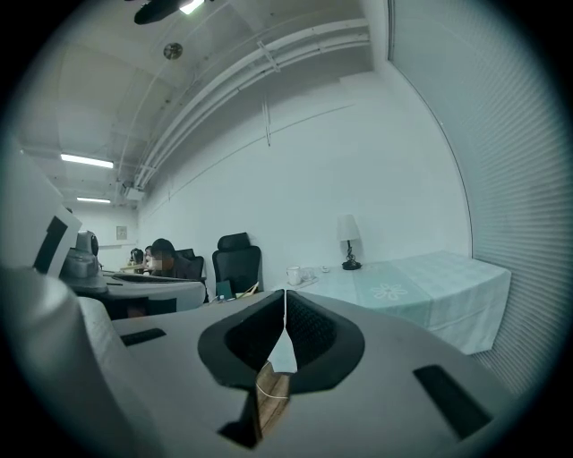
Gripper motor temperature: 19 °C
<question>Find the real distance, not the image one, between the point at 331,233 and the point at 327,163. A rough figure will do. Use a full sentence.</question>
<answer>A string stretched from the point at 331,233 to the point at 327,163 would measure 58 cm.</answer>
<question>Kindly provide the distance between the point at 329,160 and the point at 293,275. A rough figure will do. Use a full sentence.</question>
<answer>As the crow flies, the point at 329,160 to the point at 293,275 is 93 cm.</answer>
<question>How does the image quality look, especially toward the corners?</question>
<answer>The view is fairly soft with a cool tint, and the corners fade to black.</answer>
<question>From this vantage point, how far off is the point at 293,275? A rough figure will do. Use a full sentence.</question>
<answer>In this image, the depth of the point at 293,275 is roughly 71 cm.</answer>
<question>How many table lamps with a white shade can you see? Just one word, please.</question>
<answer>One</answer>
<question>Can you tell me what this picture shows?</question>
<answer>It is a fisheye view of a white-walled office, with a gripper holding a spatula-like tool with a wooden handle in front, and desks, dark chairs and a table covered with a pale cloth behind.</answer>
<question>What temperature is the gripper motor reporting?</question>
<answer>19 °C</answer>
